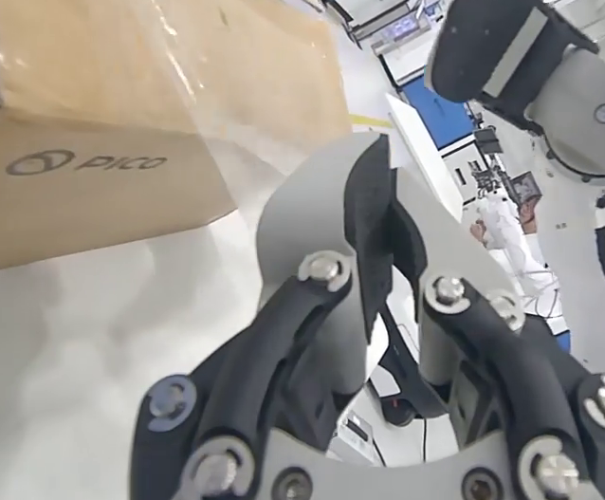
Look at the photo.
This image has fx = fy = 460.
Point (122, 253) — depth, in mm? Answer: 361 millimetres
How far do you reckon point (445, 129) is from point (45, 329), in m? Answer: 7.735 metres
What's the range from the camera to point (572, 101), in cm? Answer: 16.9 centimetres
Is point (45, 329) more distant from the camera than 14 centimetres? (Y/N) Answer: Y
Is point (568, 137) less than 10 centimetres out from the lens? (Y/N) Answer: N
